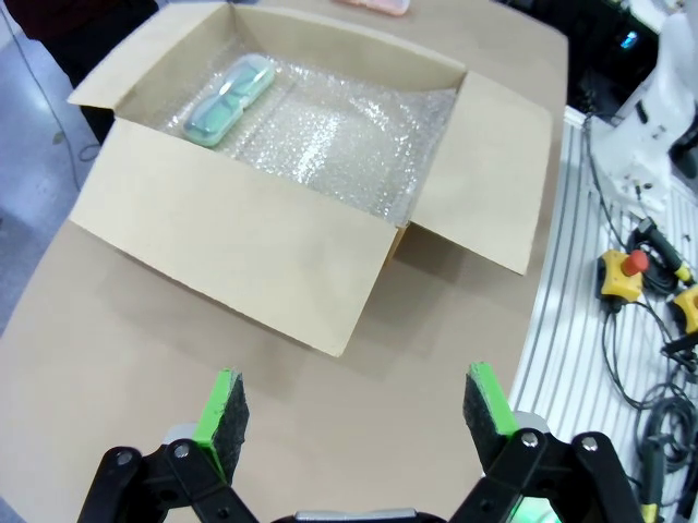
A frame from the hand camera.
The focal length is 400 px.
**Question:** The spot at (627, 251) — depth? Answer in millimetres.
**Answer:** 654 millimetres

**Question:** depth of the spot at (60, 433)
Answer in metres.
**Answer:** 0.334 metres

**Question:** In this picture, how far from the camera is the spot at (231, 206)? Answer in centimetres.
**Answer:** 35.5 centimetres

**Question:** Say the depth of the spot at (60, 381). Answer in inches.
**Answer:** 14.0 inches

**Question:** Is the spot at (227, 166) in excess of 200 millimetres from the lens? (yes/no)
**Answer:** yes

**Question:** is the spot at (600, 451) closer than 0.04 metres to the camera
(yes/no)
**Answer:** no

